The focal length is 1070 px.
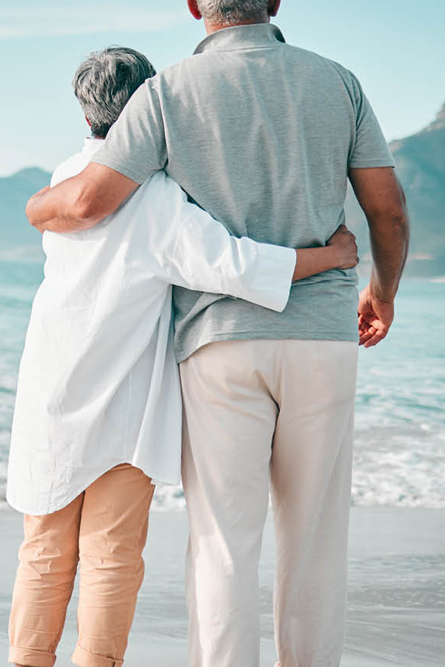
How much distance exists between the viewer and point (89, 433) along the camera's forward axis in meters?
2.25

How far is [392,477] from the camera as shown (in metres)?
6.70

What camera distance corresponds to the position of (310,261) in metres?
2.25

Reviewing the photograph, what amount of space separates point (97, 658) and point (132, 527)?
283mm

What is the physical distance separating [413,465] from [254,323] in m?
5.14

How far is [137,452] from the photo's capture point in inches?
88.2

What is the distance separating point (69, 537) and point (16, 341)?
16.6 meters

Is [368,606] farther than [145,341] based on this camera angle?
Yes

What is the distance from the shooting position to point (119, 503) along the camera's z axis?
2.29m

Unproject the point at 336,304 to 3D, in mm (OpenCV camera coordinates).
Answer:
(247, -62, 2315)

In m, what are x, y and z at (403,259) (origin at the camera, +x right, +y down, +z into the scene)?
(0.42, -0.17, 2.47)

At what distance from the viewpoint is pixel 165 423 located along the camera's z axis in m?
2.28

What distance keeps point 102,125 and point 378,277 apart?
29.5 inches

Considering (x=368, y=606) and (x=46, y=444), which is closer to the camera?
(x=46, y=444)

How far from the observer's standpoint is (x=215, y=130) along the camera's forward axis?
87.8 inches

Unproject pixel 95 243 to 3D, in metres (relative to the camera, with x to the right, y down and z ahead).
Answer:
(-0.27, -0.19, 2.24)

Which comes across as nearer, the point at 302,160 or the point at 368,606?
the point at 302,160

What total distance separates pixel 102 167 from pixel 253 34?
468mm

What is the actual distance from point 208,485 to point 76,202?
26.0 inches

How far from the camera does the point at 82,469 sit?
2.27 metres

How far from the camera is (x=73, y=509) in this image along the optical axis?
2.32m
